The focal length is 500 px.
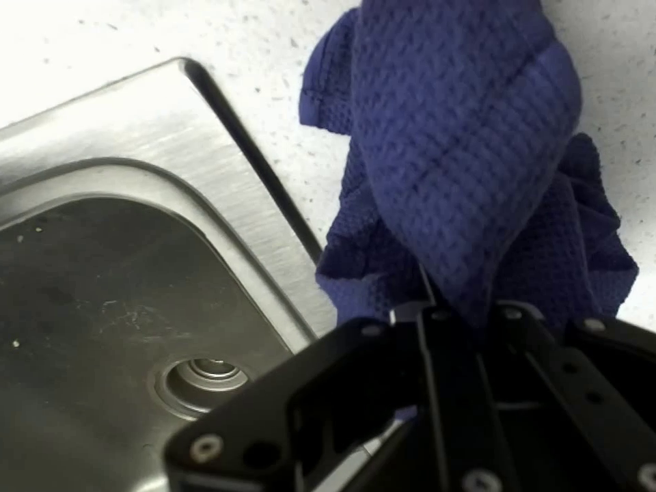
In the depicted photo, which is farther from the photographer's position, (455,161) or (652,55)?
(652,55)

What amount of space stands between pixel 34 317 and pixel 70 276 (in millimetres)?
101

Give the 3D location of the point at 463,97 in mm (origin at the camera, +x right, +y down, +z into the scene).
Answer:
(31, -34, 114)

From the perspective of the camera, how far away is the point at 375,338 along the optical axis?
0.386 feet

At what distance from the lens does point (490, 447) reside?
0.249 feet

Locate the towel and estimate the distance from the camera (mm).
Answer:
(462, 116), 114 mm

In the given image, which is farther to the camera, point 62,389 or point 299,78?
point 62,389

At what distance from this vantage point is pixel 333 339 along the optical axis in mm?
119

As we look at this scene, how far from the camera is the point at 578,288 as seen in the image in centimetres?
13.9

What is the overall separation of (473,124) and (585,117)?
0.430 ft

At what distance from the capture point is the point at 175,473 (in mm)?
82

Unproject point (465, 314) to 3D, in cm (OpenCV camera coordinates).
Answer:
(3.4, 1.7, 12.2)

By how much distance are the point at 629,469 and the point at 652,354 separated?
46 millimetres

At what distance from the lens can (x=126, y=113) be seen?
21.5cm

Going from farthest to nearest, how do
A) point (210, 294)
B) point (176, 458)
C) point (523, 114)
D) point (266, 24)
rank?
point (210, 294) > point (266, 24) > point (523, 114) > point (176, 458)

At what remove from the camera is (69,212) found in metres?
0.265

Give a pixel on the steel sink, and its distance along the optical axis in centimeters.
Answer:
(141,116), 21.5 centimeters

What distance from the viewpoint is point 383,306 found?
0.479 ft

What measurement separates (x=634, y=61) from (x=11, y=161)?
269 mm
